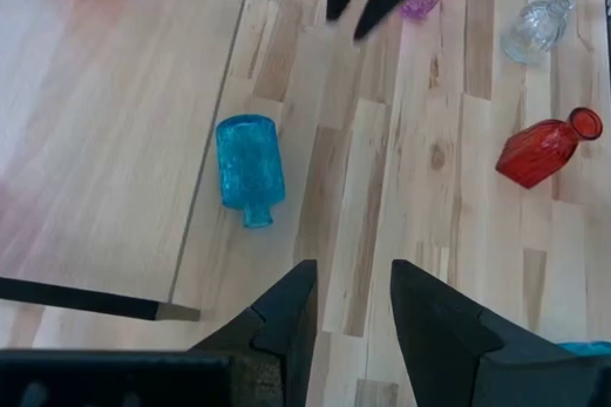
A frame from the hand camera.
The red vase located at (540, 149) appears at a camera distance of 42 cm.
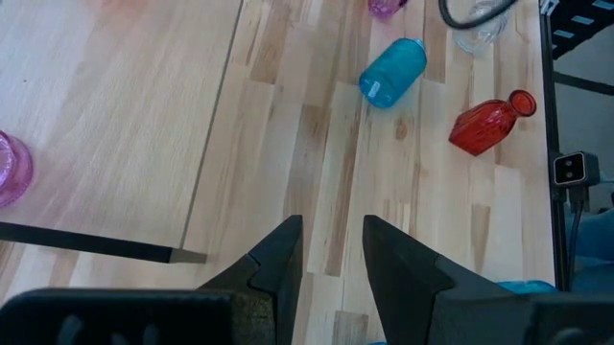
The ribbed pink vase located at (15, 157) appears at a camera distance of 23 cm.
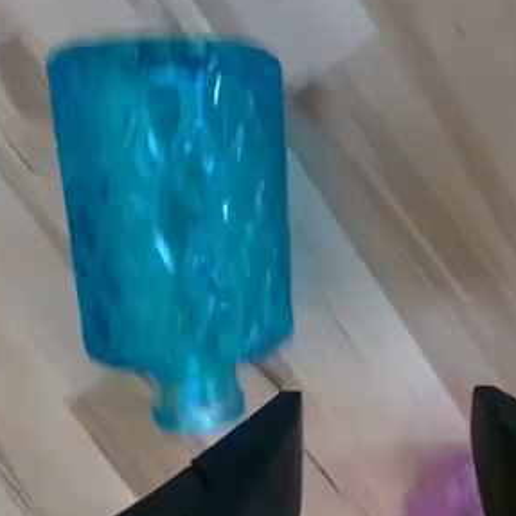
The teal bottle-shaped vase located at (168, 103) appears at a camera distance of 14 cm.
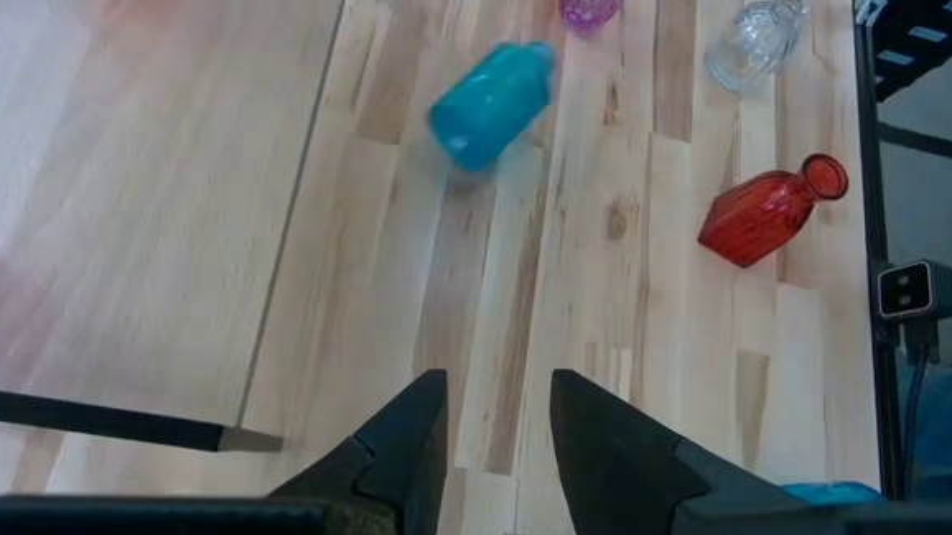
The red vase located at (760, 213) appears at a camera distance of 42 cm.
